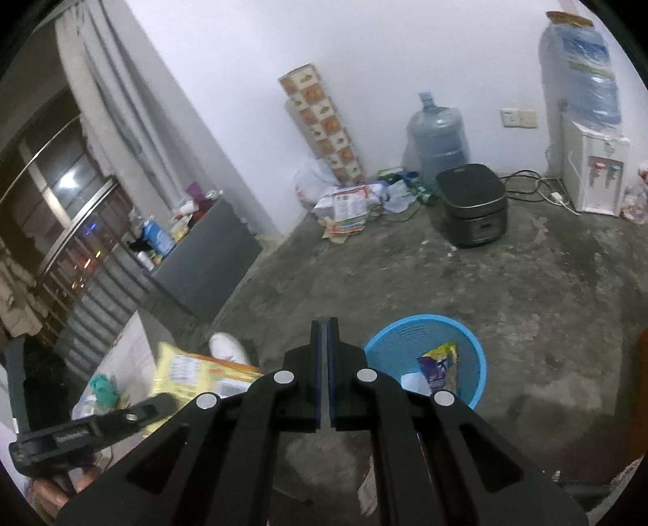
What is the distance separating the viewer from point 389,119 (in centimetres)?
107.9

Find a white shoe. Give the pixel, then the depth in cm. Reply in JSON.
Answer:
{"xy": [229, 348], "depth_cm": 68.3}

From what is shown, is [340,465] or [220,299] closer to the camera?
[340,465]

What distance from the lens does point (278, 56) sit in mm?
1038

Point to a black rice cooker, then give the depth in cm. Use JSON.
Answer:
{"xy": [474, 202], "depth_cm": 64.3}

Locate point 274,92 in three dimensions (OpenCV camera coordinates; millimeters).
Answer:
(-276, -1035, 1189)

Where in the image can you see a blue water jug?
(439, 141)

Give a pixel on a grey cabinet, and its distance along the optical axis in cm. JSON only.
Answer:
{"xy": [210, 259], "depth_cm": 117.2}

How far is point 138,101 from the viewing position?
896mm

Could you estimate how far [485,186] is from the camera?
0.659 metres

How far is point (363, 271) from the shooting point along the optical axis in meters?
0.948

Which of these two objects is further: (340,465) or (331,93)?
(331,93)

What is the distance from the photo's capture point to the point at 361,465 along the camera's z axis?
0.477 metres

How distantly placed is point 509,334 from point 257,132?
1417mm

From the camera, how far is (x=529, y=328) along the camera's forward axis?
0.488 m

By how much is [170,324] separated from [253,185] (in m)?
1.057

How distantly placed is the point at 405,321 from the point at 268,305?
719 mm

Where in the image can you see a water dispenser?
[591,174]

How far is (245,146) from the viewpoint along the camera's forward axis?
115.3 cm

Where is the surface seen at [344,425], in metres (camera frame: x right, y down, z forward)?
(0.007, 0.049, 0.066)

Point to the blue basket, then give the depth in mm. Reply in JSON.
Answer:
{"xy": [389, 344], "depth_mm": 500}

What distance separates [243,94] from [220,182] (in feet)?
1.736

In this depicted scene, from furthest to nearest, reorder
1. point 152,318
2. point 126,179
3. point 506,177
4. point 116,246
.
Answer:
point 116,246 > point 126,179 > point 506,177 > point 152,318
